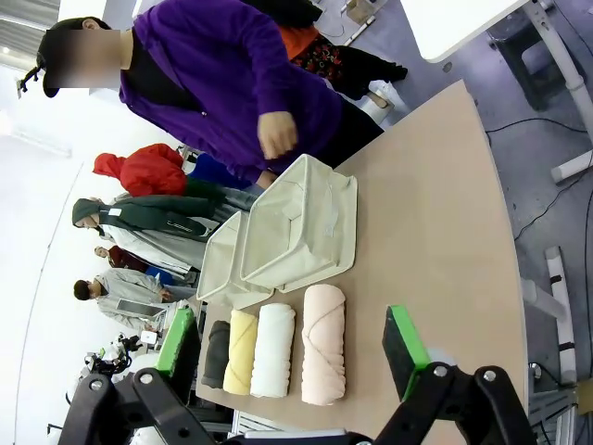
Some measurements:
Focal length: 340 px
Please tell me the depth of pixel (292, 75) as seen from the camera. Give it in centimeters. 87.9
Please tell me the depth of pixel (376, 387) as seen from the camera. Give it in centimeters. 49.1
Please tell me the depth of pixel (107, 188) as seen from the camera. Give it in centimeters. 516.2
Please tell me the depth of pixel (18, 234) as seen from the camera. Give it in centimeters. 406.0
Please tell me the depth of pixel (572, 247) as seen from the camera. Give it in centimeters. 89.0
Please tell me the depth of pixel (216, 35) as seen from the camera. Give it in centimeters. 70.8
